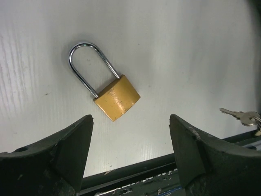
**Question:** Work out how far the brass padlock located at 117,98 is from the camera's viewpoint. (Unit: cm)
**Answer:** 22.4cm

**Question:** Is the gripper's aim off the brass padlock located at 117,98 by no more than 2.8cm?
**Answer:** no

